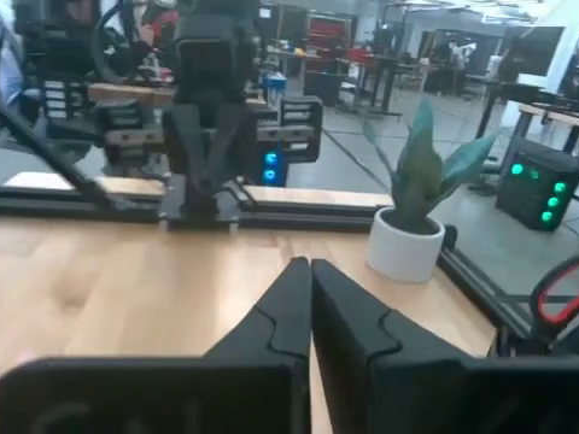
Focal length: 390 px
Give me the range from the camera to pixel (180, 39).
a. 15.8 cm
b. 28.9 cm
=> b
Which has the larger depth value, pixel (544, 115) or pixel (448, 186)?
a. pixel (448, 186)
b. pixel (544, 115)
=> b
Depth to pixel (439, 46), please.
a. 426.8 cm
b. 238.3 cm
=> a
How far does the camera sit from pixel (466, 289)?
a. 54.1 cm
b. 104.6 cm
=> a
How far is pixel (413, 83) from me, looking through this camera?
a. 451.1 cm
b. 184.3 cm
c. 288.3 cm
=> a
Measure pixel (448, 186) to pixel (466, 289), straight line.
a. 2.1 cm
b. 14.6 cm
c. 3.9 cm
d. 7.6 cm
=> b
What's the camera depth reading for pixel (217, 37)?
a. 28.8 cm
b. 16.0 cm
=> a
